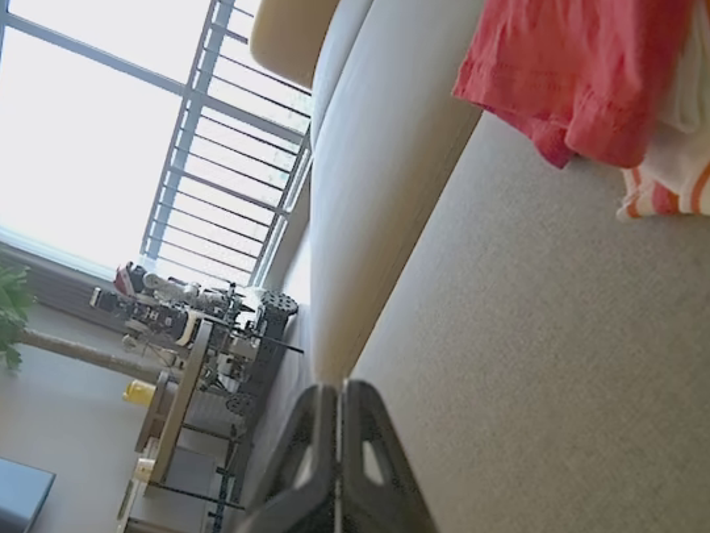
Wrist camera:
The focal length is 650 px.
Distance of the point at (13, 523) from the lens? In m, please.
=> 2.742
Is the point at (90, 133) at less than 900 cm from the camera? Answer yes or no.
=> yes
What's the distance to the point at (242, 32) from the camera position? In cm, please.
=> 398.2
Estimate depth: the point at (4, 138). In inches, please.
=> 164.5
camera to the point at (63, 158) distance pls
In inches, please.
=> 167.2
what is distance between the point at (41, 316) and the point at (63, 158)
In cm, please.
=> 104.1
